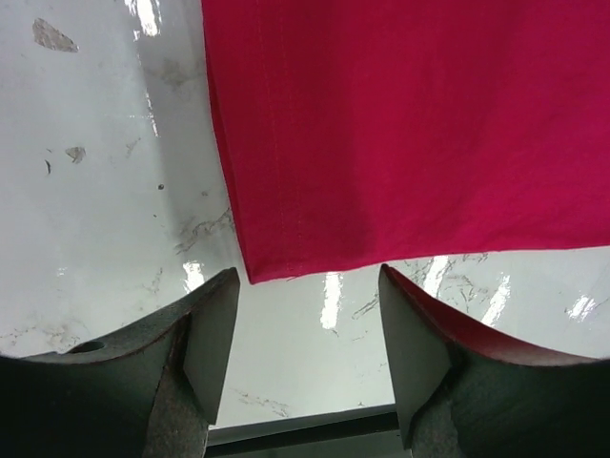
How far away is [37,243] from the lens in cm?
13.5

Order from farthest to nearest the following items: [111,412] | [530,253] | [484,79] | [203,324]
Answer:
1. [530,253]
2. [484,79]
3. [203,324]
4. [111,412]

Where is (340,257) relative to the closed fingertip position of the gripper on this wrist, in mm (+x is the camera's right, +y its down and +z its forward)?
(15, -7, 12)

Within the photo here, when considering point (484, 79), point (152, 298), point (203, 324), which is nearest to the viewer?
point (203, 324)

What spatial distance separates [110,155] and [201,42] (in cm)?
4.7

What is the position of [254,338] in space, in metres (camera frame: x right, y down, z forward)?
(-0.028, 0.053, 0.185)

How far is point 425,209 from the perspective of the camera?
0.505 feet

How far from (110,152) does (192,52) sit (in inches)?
1.66

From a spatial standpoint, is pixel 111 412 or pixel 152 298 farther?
pixel 152 298

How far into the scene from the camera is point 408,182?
5.70 inches

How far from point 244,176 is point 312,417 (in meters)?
0.179

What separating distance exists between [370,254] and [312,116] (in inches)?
2.65

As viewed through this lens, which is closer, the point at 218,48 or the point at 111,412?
the point at 111,412

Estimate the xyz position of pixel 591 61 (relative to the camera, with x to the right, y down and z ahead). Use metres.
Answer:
(0.098, -0.059, 0.129)

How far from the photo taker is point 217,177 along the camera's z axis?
133 millimetres

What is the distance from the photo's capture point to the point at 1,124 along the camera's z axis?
0.363ft

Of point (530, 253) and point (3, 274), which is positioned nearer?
point (3, 274)

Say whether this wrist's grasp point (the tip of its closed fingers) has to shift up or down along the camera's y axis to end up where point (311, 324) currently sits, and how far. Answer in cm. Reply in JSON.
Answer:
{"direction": "down", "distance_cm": 2.8}

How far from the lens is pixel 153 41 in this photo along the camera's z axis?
105 millimetres

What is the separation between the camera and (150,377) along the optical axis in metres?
0.069

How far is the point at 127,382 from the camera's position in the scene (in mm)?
60

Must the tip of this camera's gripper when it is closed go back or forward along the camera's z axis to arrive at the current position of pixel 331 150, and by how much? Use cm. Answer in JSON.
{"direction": "back", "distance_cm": 1.8}

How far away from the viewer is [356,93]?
0.398 feet

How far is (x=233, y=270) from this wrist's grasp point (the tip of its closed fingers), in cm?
2.9

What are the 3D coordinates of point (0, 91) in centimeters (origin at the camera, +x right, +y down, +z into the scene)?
(-8.9, -4.0, 10.6)

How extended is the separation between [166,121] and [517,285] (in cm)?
18.5

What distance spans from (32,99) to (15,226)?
4.8cm
